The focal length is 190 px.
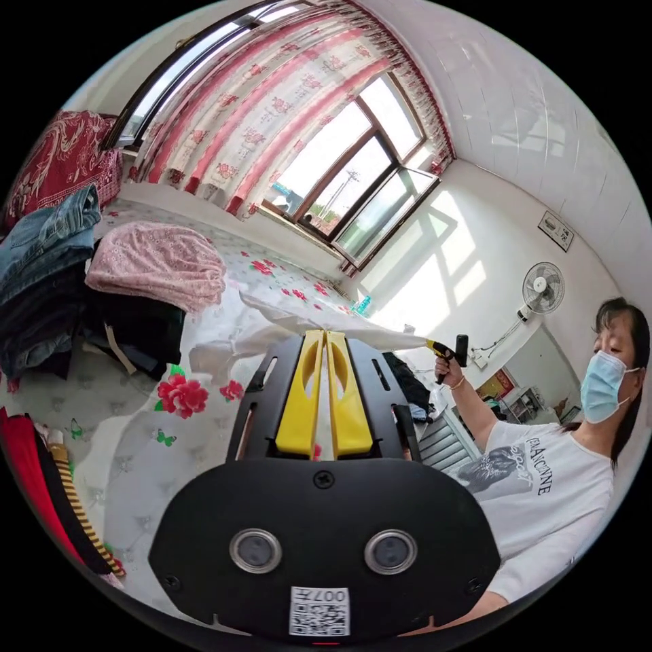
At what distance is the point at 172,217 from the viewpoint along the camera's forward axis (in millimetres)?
983

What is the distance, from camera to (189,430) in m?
0.37

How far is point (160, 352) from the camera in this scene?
0.37 meters

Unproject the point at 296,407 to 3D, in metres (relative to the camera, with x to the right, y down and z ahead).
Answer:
(-0.013, 0.031, 0.074)

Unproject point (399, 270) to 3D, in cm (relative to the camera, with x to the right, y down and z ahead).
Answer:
(85.6, -73.4, 214.5)

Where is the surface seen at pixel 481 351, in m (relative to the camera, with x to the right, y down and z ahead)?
(1.513, 0.196, 1.520)

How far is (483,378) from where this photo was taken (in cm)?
148.1

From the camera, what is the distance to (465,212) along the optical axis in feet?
5.33

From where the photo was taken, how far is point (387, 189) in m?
1.95

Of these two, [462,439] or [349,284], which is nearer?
[462,439]

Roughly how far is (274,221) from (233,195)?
1.568 ft

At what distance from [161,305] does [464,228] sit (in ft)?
8.46

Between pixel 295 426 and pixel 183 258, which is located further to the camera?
pixel 183 258

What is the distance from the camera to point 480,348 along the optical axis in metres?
1.53

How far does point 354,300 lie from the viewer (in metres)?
2.48

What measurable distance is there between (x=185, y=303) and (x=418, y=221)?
8.334 feet

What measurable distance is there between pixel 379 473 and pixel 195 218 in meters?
1.81

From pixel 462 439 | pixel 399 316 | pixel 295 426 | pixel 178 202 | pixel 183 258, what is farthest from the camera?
pixel 399 316

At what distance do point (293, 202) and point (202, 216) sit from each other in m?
0.97

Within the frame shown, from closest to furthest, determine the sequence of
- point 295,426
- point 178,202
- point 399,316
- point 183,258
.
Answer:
point 295,426, point 183,258, point 178,202, point 399,316

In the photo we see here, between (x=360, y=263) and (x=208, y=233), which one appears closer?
(x=208, y=233)

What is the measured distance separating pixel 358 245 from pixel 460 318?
4.989 feet

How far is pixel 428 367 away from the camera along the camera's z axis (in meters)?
1.86
